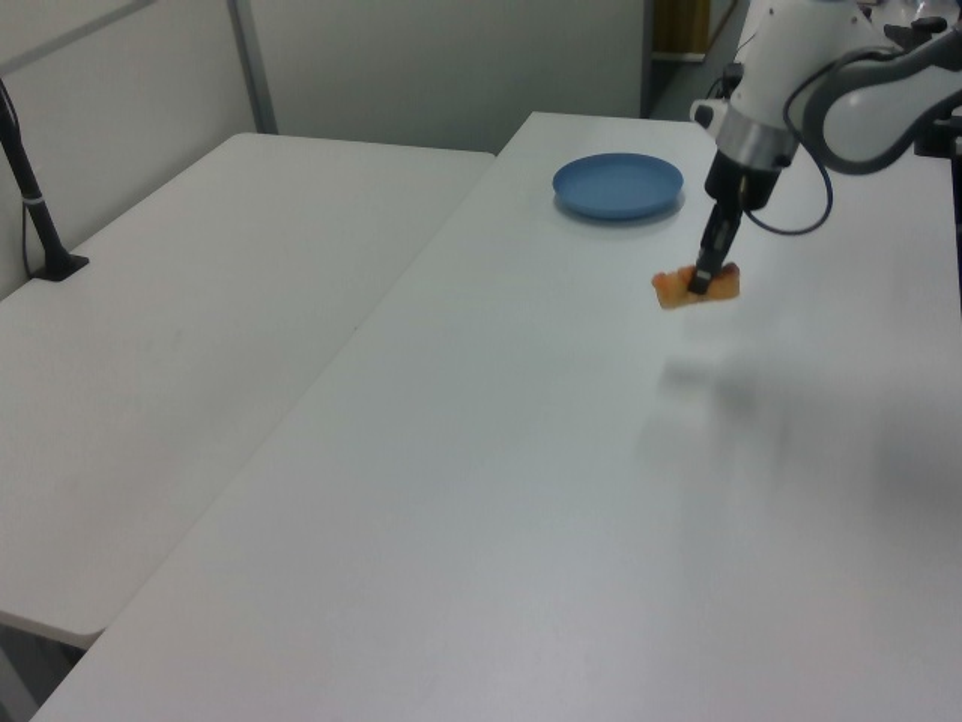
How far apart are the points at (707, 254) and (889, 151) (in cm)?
24.5
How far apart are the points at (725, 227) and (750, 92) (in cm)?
15.3
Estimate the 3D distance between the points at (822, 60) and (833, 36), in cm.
2.4
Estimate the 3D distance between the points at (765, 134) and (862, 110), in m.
0.138
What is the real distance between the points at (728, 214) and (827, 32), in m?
0.215
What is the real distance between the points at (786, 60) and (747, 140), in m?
0.091
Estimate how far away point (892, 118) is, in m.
0.835
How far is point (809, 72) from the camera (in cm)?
92.6
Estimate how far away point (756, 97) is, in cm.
95.9
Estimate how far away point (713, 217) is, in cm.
106.4
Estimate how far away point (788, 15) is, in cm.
90.8
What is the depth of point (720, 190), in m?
1.029
